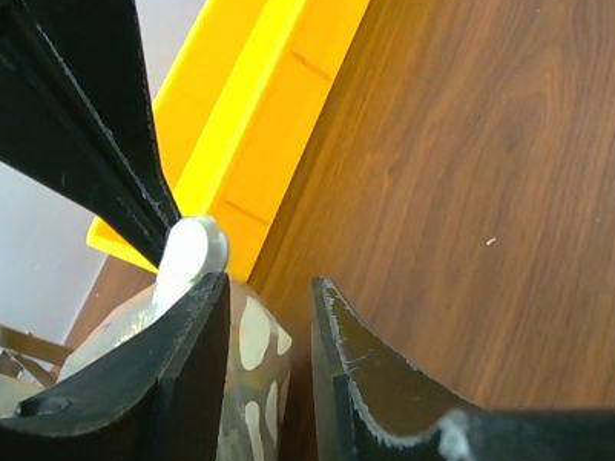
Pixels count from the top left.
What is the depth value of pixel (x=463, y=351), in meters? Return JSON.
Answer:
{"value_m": 0.273}
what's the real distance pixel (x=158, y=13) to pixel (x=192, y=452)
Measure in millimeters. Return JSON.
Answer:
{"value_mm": 712}
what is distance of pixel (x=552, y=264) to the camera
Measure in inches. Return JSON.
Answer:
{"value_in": 10.1}
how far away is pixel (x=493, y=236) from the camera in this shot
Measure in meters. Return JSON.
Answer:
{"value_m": 0.287}
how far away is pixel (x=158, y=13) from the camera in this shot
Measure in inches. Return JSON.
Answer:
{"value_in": 28.3}
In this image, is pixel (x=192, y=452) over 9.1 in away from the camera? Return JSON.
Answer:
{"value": false}
